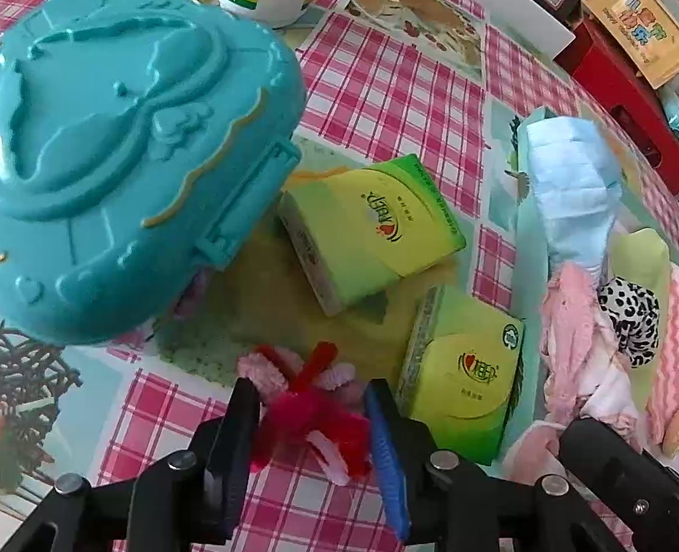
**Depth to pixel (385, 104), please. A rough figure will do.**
About 8in from the camera.

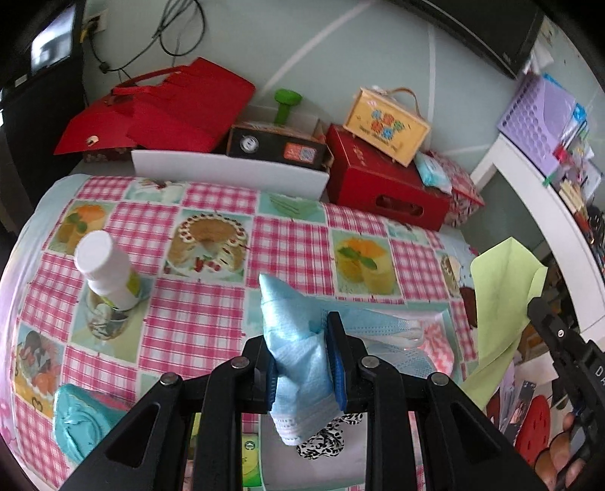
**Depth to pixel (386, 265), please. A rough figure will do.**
About 15in from the camera.

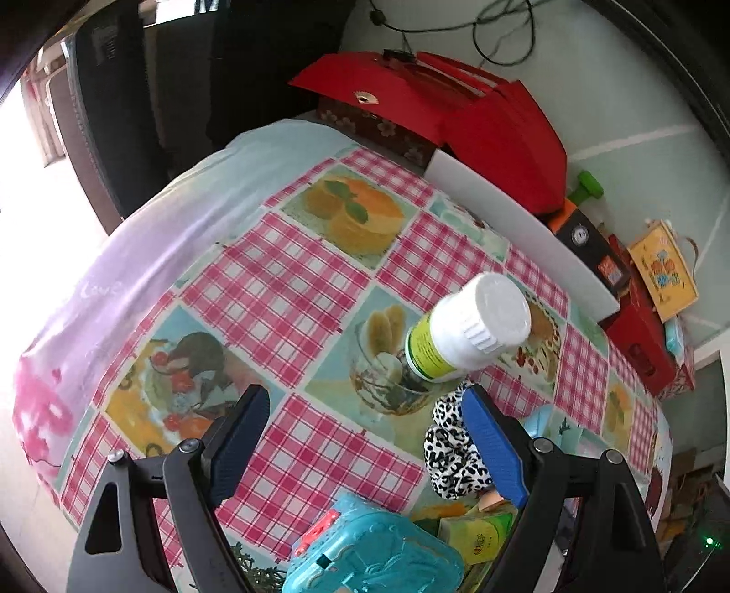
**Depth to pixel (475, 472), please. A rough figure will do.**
About 7in from the camera.

